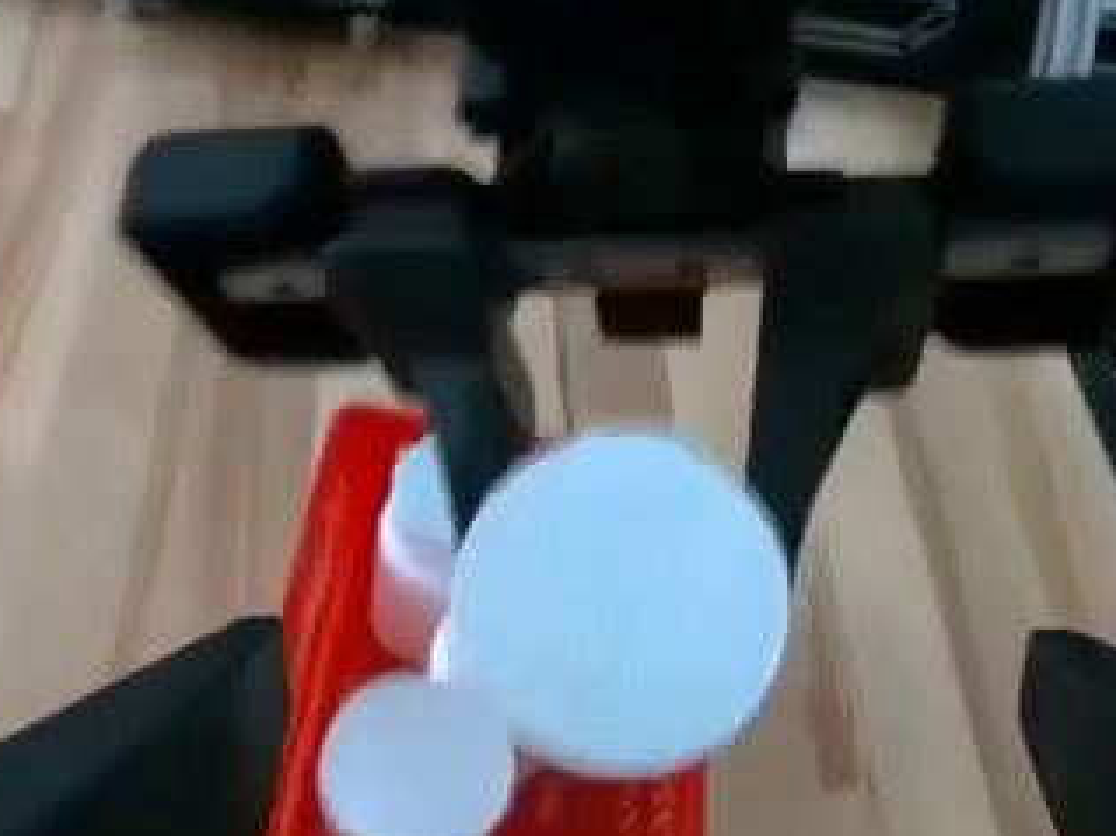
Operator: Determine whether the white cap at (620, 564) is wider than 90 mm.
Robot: No.
